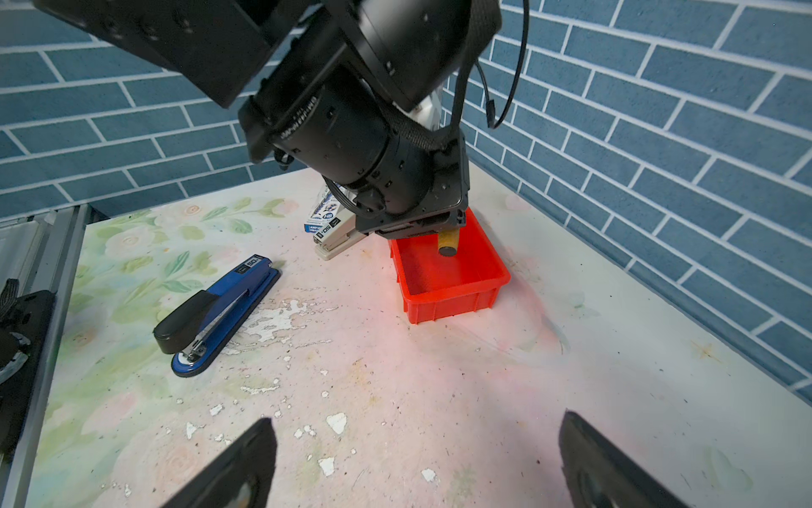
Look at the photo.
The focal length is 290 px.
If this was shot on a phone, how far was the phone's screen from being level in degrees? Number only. 46
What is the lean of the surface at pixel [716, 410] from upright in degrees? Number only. 90
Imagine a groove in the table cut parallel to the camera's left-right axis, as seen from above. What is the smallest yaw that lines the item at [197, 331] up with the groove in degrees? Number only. 64
